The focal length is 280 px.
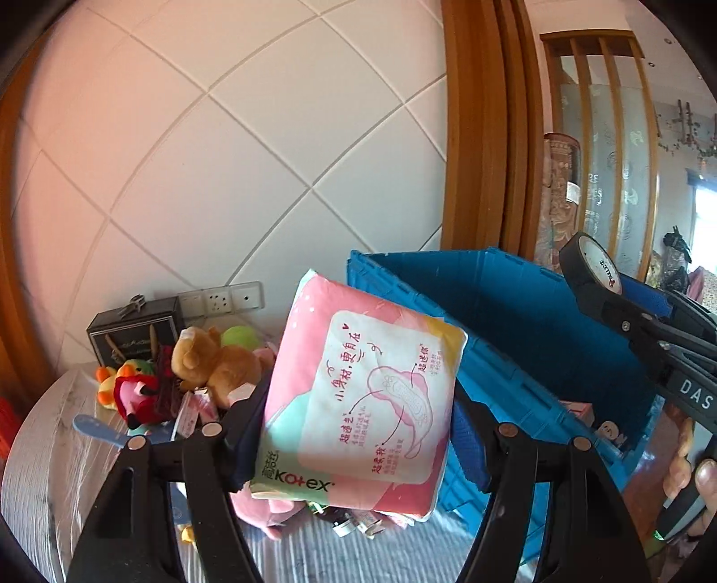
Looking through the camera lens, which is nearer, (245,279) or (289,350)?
(289,350)

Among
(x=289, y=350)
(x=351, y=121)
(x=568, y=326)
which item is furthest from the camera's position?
(x=351, y=121)

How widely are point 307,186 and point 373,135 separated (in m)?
0.258

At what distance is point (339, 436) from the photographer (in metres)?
0.080

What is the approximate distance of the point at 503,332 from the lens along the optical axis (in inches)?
24.77

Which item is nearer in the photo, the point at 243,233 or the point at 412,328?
the point at 412,328

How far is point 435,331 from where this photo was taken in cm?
10.0

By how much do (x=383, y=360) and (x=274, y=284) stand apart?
2.370ft

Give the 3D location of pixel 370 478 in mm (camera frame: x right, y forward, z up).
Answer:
(4, 77, -57)

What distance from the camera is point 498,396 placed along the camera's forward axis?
7.73 inches

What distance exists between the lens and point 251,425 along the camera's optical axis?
0.254 feet

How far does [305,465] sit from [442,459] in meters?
0.049

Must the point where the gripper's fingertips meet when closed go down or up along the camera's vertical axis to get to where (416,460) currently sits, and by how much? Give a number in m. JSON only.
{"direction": "down", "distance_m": 0.019}

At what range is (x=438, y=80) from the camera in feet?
2.283

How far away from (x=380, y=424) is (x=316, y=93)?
0.812 m

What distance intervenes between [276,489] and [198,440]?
0.029m

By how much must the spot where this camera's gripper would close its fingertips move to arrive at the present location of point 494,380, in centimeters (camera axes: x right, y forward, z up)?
(11.8, 7.7, -3.1)

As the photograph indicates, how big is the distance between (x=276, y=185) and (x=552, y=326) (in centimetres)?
75.6

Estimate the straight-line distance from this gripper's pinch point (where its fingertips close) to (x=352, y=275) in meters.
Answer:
0.409

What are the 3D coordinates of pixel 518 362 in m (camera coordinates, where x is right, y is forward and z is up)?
(0.393, 0.577, -0.144)

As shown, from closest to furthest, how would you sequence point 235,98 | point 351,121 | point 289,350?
point 289,350 < point 235,98 < point 351,121

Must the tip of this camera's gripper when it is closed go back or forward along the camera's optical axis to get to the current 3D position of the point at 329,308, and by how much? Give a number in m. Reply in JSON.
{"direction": "back", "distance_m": 0.037}

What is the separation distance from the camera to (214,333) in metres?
0.451

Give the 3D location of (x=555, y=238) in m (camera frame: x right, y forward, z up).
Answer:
(0.923, 1.014, 0.298)

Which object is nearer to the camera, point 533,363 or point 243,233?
point 533,363

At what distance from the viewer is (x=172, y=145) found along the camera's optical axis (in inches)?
19.75

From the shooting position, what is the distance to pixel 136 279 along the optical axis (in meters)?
0.582
